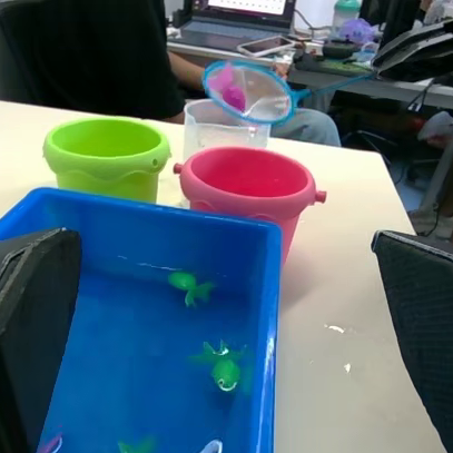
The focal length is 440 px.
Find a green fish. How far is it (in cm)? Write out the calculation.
Location: (184, 281)
Endpoints: (168, 281), (208, 298)
Size in pixels = √((208 − 168)² + (298 − 281)²) = 43 px
Real size ≈ 3.3 cm
Distance = focal length × real size / size in pixels = 440 × 3.3 / 43 = 33.8 cm
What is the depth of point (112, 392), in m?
0.255
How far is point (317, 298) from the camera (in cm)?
37.0
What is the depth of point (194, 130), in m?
0.419
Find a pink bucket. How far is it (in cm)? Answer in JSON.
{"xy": [233, 180], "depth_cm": 41.0}
